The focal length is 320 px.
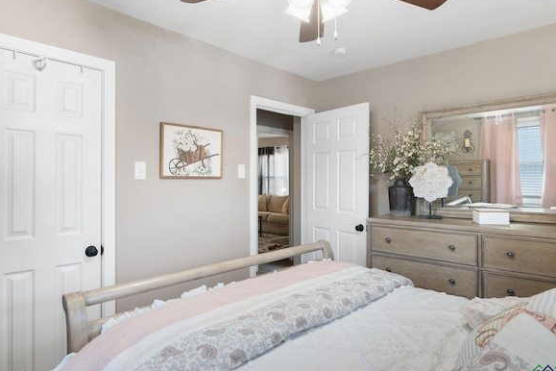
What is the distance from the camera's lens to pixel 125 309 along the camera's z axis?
2202mm

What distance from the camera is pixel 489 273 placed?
2.19 metres

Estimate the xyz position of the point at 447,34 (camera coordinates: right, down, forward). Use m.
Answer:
(1.30, -1.17, 2.50)

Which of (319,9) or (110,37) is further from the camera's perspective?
(110,37)

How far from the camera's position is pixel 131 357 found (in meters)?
0.94

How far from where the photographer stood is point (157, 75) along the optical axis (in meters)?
2.34

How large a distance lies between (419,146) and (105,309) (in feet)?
9.01

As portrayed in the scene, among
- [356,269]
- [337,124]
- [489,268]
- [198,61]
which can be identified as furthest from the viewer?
[337,124]

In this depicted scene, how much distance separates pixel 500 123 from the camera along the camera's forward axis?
257 centimetres

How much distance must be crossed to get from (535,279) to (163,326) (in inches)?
86.6

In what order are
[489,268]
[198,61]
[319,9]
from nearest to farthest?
[319,9]
[489,268]
[198,61]

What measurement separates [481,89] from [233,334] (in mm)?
2740

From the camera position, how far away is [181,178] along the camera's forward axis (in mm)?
2472

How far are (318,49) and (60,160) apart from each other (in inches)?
83.4

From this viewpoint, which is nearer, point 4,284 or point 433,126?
point 4,284

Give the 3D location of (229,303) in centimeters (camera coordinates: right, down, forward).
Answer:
(-20, 48, 131)

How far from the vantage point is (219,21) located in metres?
2.29

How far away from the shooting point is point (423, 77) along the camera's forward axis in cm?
295

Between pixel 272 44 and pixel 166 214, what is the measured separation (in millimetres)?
1622

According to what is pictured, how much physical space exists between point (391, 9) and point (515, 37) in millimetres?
1148

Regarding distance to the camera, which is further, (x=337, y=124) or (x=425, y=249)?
(x=337, y=124)

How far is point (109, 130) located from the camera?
209cm

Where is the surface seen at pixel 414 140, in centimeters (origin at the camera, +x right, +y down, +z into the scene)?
(122, -40, 290)
